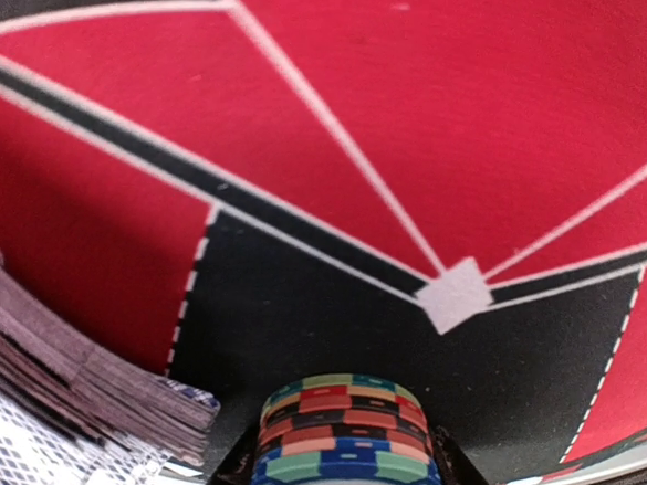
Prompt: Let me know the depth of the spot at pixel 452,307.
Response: 7 cm.

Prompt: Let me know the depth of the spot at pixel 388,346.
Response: 7 cm.

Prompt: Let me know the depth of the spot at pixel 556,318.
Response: 7 cm.

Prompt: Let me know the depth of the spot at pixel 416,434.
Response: 6 cm.

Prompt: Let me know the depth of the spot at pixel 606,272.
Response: 6 cm.

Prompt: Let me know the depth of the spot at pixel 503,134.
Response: 5 cm.

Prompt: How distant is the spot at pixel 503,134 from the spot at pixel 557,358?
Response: 6 cm.

